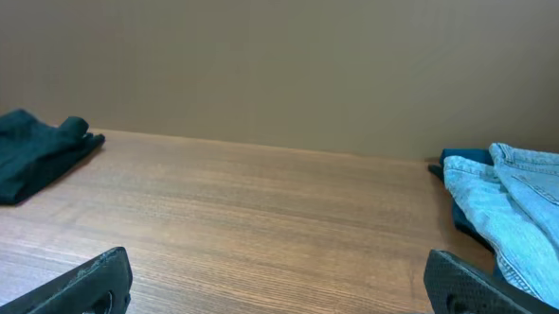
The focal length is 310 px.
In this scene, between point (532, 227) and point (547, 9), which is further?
point (547, 9)

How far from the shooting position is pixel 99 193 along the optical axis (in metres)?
0.491

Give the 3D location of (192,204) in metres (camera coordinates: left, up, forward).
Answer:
(0.129, -0.071, 0.464)

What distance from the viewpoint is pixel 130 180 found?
52.9 cm

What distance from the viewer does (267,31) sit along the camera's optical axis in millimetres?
551

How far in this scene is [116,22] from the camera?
610 mm

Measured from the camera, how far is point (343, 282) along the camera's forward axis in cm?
33.1

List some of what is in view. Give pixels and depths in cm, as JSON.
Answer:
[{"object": "dark blue garment", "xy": [466, 224], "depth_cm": 39.5}, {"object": "plain beige wall", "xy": [288, 59], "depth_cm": 56.7}]

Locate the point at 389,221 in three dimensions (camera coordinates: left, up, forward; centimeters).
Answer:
(-15.4, -9.0, 42.6)

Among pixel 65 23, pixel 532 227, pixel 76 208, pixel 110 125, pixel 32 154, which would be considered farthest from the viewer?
pixel 110 125

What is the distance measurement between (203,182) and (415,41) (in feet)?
1.402

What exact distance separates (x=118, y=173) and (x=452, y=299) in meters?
0.573

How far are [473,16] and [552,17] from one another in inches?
4.28

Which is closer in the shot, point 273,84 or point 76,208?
point 76,208

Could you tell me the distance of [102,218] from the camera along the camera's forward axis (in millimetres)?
430

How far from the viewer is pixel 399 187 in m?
0.507

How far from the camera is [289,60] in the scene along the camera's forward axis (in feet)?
1.861

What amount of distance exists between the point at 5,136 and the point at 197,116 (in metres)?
0.365
